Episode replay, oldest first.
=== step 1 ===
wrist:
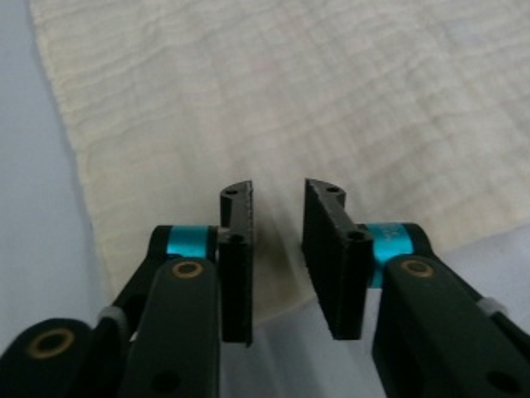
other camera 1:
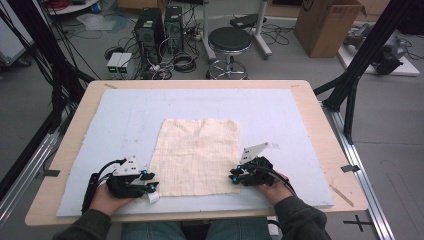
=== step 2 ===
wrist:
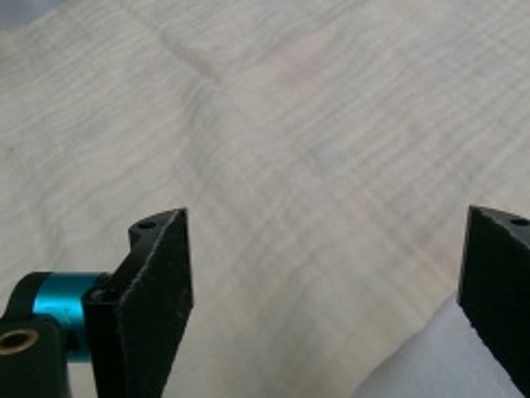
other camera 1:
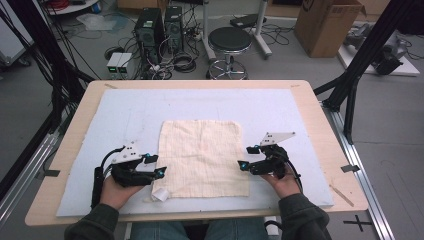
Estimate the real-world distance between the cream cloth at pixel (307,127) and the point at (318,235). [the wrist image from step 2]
56 mm.
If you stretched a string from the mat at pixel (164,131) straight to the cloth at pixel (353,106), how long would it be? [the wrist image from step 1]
68 mm.
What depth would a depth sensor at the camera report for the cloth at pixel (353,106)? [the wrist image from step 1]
130 mm.
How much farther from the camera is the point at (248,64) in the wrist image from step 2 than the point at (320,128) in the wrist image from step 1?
111 mm.
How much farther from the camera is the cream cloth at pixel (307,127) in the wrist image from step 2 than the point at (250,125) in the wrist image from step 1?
75 mm.
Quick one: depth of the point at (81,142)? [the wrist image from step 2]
223 mm.
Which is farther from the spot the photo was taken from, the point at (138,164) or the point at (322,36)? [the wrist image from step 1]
The point at (322,36).
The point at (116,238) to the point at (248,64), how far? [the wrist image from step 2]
109 mm.
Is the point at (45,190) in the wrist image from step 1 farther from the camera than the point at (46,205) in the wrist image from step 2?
Nope.
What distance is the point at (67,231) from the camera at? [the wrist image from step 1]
112 mm.
